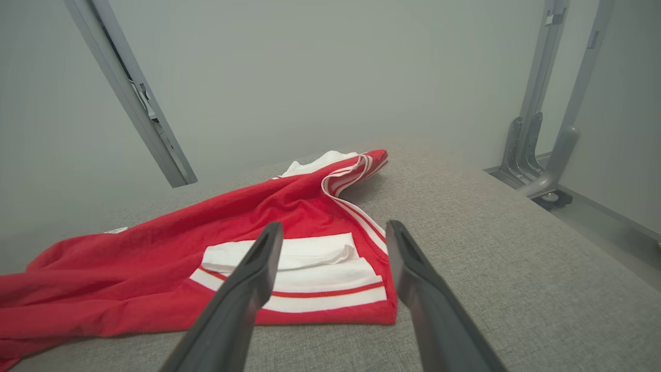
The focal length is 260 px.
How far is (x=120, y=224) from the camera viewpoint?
320 mm

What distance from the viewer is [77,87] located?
1.681 feet

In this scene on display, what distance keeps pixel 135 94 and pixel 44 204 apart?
0.401 m

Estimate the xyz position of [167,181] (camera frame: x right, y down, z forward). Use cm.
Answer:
(-43.1, -6.5, 66.6)

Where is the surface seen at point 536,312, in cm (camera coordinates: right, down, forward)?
(13.6, 7.1, 16.4)

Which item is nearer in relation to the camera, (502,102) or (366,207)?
(366,207)

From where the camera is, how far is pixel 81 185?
0.623 meters

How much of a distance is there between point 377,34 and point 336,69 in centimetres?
11.4

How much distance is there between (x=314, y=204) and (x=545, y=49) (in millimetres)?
795

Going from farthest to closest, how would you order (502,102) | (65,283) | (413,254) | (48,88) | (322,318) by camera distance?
(502,102) → (48,88) → (65,283) → (322,318) → (413,254)

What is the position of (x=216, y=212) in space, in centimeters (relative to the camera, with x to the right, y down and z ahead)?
(-11.5, 0.6, 25.5)

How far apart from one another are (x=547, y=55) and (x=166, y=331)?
3.163ft

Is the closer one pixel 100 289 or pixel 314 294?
pixel 314 294

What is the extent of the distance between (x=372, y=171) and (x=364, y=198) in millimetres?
34

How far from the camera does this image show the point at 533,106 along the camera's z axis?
725mm

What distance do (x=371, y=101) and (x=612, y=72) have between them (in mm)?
513

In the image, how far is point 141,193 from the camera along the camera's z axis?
2.180 feet

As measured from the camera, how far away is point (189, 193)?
37.2 cm

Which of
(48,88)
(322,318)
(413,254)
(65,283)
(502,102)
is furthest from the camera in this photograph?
(502,102)

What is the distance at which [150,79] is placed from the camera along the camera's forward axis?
0.541m

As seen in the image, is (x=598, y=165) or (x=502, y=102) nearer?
(x=598, y=165)

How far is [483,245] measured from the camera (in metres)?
0.218

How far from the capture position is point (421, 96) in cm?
65.9
